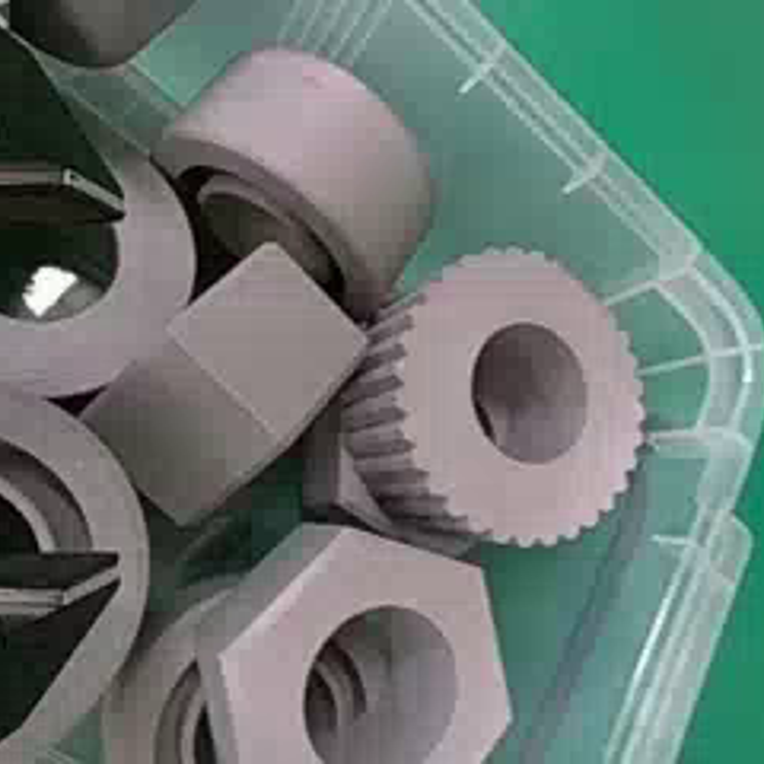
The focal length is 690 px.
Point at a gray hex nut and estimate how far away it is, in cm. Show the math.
Pixel: (208, 405)
Opposite edges: (169, 326), (285, 448)
Size in pixels = sqrt((285 - 169)^2 + (448 - 326)^2) = 168 px
Actual size: about 4.9 cm
Distance = focal length * actual size / size in pixels = 690 * 4.9 / 168 = 20.1 cm
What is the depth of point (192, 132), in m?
0.223
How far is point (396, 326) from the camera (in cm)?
23.3
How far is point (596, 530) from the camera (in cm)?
25.4
